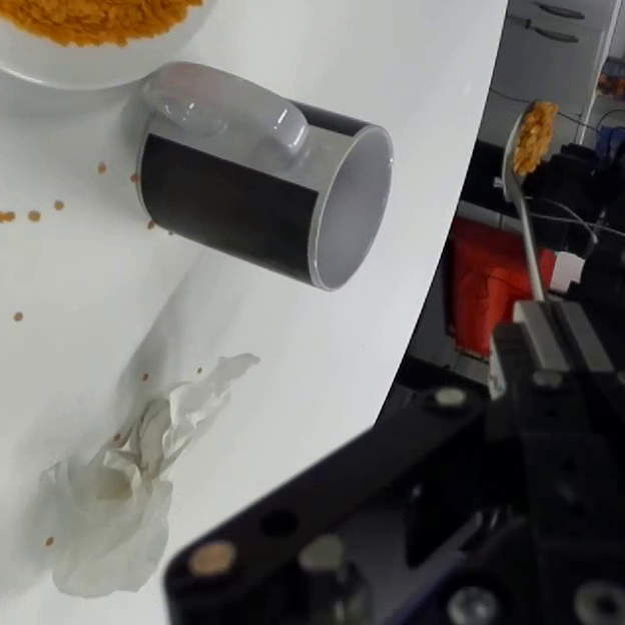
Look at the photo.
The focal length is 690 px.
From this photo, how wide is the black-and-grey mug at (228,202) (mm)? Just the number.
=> 130
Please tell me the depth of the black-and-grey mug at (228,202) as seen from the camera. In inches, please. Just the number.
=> 12.5
